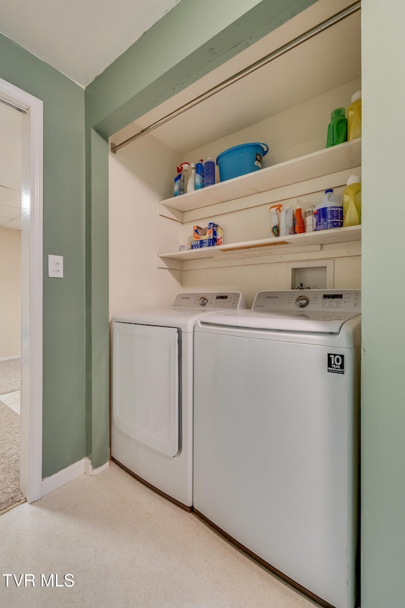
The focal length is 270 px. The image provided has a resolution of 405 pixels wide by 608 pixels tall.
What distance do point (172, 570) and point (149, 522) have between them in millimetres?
278

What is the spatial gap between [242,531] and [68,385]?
3.90 feet

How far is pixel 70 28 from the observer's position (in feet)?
4.26

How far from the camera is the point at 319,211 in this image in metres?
1.46

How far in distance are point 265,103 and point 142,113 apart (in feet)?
2.70

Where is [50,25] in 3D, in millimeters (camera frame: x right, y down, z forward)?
(-725, -1331, 1282)

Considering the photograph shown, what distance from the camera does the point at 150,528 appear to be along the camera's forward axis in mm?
1293

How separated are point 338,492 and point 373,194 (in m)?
0.97

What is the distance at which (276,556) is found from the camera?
1052 mm

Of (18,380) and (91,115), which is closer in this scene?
(91,115)

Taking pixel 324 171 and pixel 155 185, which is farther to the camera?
pixel 155 185

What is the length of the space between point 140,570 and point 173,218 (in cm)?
218

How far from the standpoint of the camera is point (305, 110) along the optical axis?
1.73m

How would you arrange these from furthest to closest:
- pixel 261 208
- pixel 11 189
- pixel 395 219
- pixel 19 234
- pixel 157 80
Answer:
pixel 19 234 > pixel 11 189 > pixel 261 208 > pixel 157 80 > pixel 395 219

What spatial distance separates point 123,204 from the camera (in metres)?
1.90

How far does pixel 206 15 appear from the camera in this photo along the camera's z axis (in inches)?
42.4

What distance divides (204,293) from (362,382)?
52.8 inches

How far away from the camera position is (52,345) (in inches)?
60.2

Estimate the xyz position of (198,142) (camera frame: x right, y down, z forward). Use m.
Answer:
(-0.03, -1.34, 2.21)

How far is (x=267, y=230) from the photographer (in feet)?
6.24

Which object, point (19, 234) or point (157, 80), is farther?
point (19, 234)

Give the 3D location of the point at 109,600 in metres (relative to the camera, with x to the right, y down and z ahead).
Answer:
(-0.34, 1.08, 0.98)

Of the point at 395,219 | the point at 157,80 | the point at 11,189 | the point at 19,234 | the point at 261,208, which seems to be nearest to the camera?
the point at 395,219
